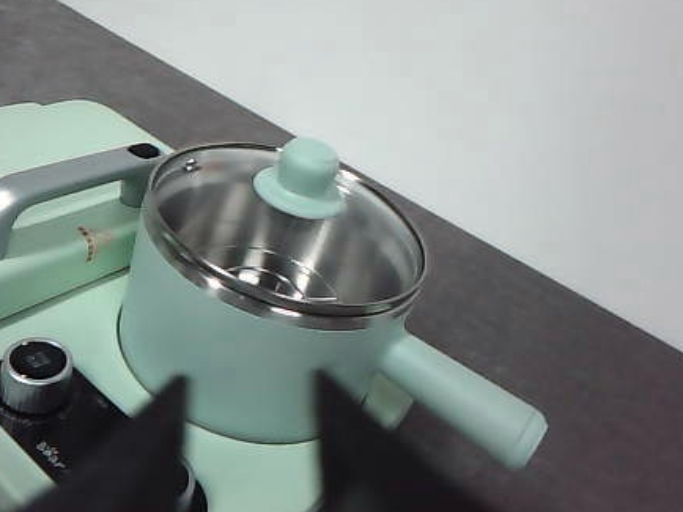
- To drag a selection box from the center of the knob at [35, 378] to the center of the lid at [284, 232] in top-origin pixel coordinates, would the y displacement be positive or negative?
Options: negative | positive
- negative
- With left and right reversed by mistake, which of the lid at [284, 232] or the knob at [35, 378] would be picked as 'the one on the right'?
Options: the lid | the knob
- the knob
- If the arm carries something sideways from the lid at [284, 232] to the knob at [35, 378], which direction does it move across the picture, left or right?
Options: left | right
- left
